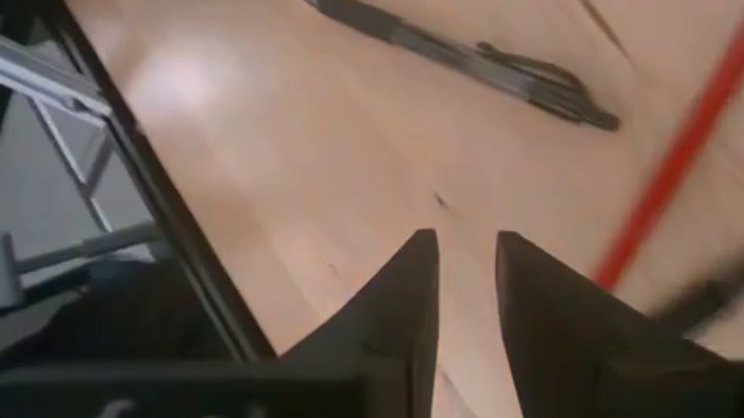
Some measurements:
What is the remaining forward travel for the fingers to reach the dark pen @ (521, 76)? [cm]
7.5 cm
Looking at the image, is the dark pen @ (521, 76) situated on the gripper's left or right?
right
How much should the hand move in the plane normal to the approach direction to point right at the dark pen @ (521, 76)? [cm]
right by 2.1 cm, up by 2.4 cm
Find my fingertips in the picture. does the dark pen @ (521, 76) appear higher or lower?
higher
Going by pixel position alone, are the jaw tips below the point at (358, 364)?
no
